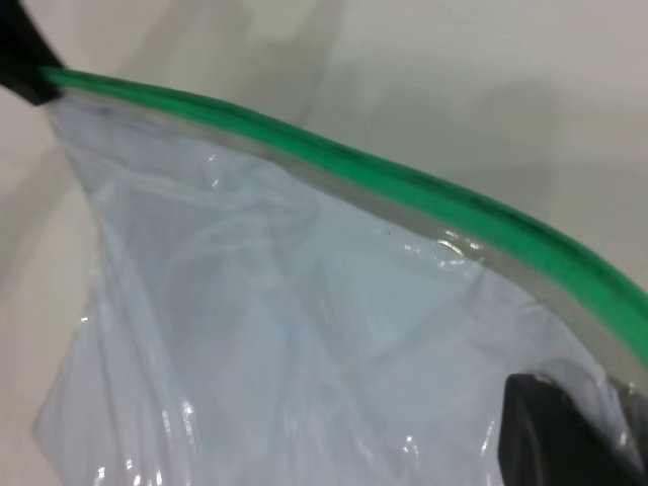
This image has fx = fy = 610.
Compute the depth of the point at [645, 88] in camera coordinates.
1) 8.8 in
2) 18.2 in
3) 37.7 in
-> 1) 8.8 in
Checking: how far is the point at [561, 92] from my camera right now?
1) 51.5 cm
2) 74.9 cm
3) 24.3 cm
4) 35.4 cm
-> 3) 24.3 cm
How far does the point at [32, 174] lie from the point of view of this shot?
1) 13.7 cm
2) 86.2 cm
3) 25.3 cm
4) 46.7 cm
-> 4) 46.7 cm
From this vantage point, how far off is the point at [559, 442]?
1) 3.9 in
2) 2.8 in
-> 1) 3.9 in
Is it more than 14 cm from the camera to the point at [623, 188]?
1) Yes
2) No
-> 1) Yes
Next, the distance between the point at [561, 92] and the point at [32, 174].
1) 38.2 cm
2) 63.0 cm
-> 1) 38.2 cm
